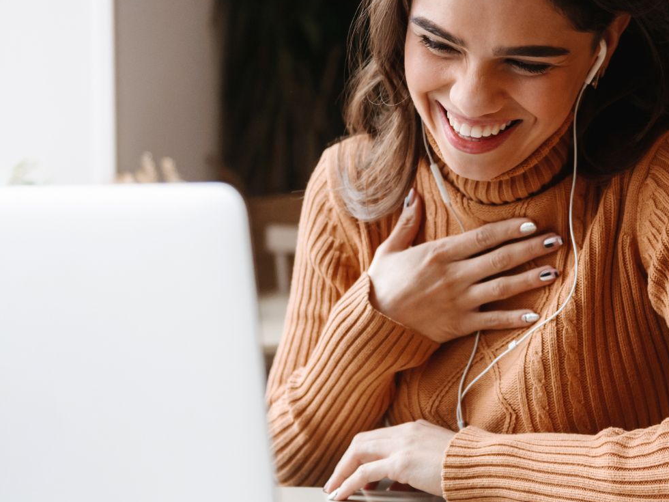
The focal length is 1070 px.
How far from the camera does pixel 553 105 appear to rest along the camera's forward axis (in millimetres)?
994

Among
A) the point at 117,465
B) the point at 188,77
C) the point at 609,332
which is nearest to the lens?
the point at 117,465

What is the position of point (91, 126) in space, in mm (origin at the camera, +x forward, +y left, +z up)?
(2751, 604, 312)

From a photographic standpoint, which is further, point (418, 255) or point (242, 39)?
point (242, 39)

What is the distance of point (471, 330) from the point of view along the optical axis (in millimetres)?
1086

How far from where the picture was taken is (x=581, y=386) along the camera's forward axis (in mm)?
1063

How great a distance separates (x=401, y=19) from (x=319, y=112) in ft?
7.54

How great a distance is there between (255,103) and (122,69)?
0.57 m

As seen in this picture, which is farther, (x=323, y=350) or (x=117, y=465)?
(x=323, y=350)

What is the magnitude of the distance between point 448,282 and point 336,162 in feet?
0.76

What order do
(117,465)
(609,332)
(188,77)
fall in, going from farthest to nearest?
1. (188,77)
2. (609,332)
3. (117,465)

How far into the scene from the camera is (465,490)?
913 mm

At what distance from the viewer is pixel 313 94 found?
335 cm

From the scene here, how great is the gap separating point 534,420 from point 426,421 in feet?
0.36

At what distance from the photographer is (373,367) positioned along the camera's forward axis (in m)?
1.10

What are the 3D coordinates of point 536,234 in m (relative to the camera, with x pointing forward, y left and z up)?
(1.09, -0.21, 0.02)

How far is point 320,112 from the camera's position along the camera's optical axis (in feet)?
11.0

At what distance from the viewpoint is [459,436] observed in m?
0.94

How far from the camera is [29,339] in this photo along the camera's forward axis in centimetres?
53

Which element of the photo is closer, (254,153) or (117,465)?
(117,465)

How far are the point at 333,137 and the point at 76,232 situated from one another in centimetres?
292

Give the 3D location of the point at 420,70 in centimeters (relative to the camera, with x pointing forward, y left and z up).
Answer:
(102, -8, 17)

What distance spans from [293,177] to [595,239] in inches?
94.6
